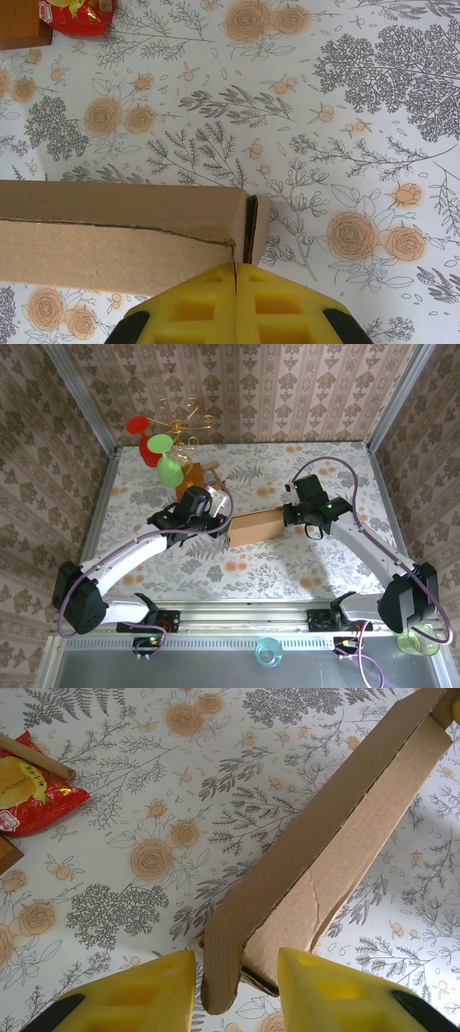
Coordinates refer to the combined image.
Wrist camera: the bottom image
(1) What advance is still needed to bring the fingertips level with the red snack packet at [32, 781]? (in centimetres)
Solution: About 17.9 centimetres along the axis.
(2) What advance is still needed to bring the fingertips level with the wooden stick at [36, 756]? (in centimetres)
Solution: About 20.0 centimetres along the axis.
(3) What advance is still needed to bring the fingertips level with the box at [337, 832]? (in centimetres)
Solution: About 5.4 centimetres along the axis.
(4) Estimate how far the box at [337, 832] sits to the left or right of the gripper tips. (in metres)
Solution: That's 0.047 metres to the right.
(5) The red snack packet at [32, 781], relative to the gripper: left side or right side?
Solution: Hmm, left.
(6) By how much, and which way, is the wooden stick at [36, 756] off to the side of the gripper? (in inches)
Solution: 7.2 inches to the left to line up with the wooden stick at [36, 756].
